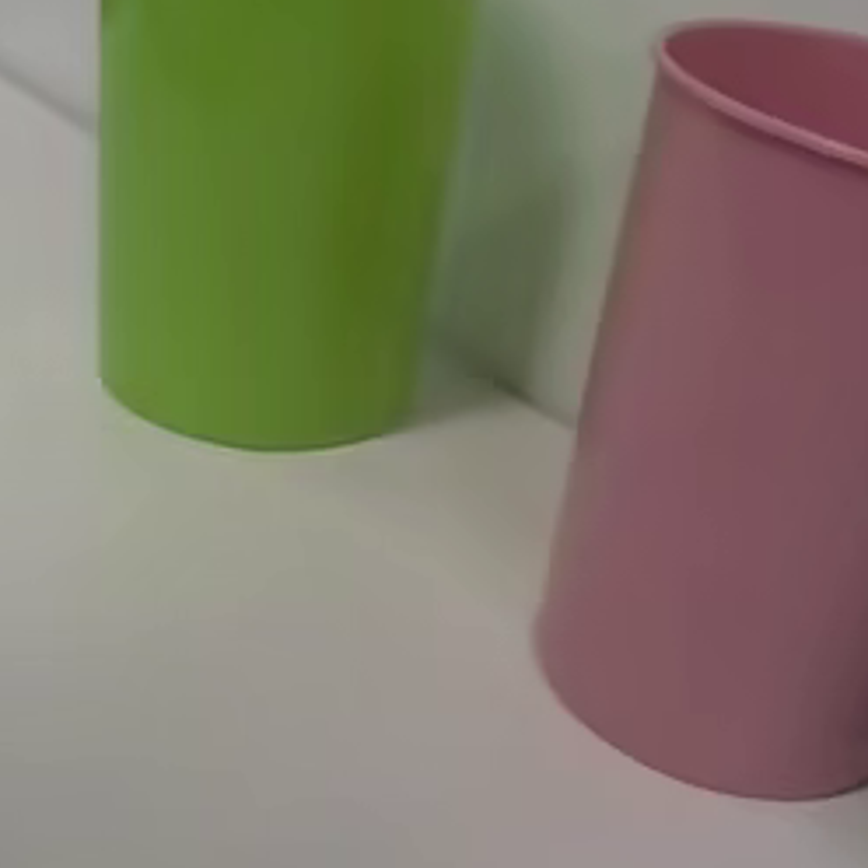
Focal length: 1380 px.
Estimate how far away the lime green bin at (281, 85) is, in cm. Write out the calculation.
Real size ~ 14.3 cm
Edge pixels: (102, 117), (447, 178)
Apparent size = sqrt((447 - 102)**2 + (178 - 117)**2) = 350 px
Distance from the camera = focal length * real size / apparent size = 1380 * 14.3 / 350 = 56.4 cm
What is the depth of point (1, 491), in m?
0.55
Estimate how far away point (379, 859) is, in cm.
42.8
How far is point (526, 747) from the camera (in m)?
0.48
